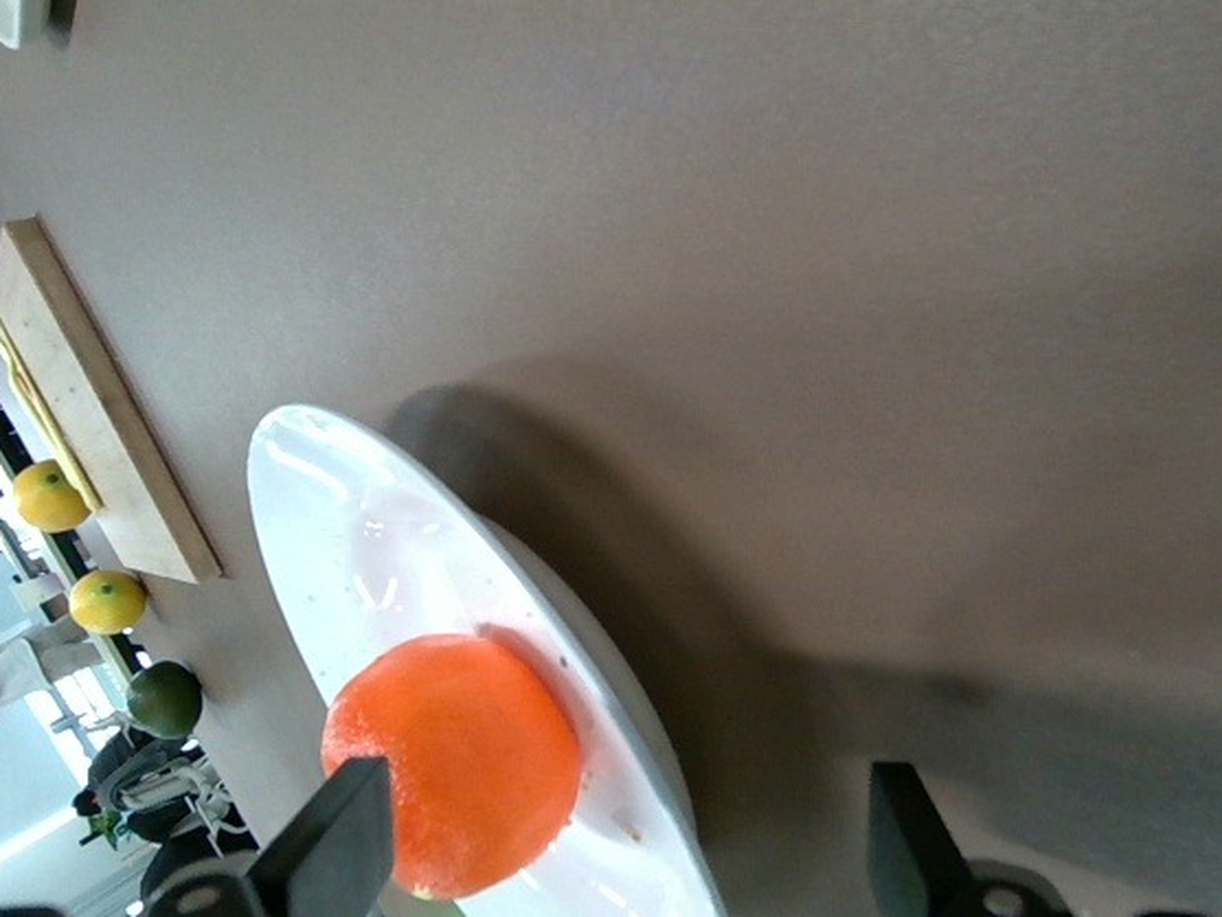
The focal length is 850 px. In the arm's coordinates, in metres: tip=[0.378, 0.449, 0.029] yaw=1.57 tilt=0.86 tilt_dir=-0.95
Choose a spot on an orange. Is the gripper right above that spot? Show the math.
Orange: at (477, 740)
Where the gripper would land: (641, 781)
Offset right in the image: about -0.067 m
Offset up in the image: about -0.043 m (measured parallel to the ground, though from here the point appears above the landing spot)
Image right, in the arm's axes = (cos(yaw), sin(yaw)) = (cos(1.57), sin(1.57)) = (0.001, 1.000)
Image up, in the arm's axes = (-sin(yaw), cos(yaw)) = (-1.000, 0.001)
Move = offset right * image right + offset up * image up = -0.067 * (0.001, 1.000) + (-0.043) * (-1.000, 0.001) = (0.043, -0.067) m
Target = tip + move = (0.378, 0.449) + (0.043, -0.067) = (0.421, 0.382) m
Length of the move = sqrt(0.043^2 + (-0.067)^2) = 0.080 m
Lined up (within 0.02 m)? 0.080 >= 0.02, so no
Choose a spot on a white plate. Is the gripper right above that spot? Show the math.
White plate: at (378, 558)
Where the gripper would land: (641, 781)
Offset right in the image: about -0.152 m
Offset up in the image: about -0.039 m (measured parallel to the ground, though from here the point appears above the landing spot)
Image right, in the arm's axes = (cos(yaw), sin(yaw)) = (cos(1.57), sin(1.57)) = (0.001, 1.000)
Image up, in the arm's axes = (-sin(yaw), cos(yaw)) = (-1.000, 0.001)
Move = offset right * image right + offset up * image up = -0.152 * (0.001, 1.000) + (-0.039) * (-1.000, 0.001) = (0.039, -0.152) m
Target = tip + move = (0.378, 0.449) + (0.039, -0.152) = (0.417, 0.297) m
Length of the move = sqrt(0.039^2 + (-0.152)^2) = 0.157 m
Lined up (within 0.02 m)? 0.157 >= 0.02, so no
